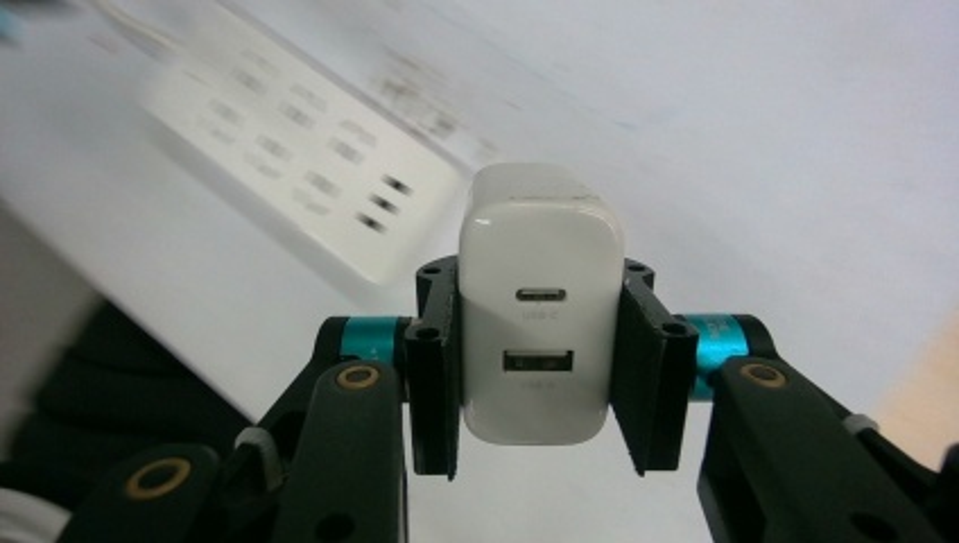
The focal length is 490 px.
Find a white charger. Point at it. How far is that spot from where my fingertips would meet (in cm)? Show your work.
Where the fingertips would meet: at (517, 299), depth ≈ 11.2 cm
White charger: at (541, 234), depth ≈ 9.1 cm
Ahead = object depth − fingertip depth = 9.1 − 11.2 = -2.1 cm
Right of the fingertips ≈ 0.3 cm
Down from the fingertips ≈ -1.3 cm
Total distance = √(ahead² + right² + down²) = √((-2.1)² + 0.3² + (-1.3)²) = 2.5 cm
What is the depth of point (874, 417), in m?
0.277
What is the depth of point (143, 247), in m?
0.354
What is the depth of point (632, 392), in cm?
9.2
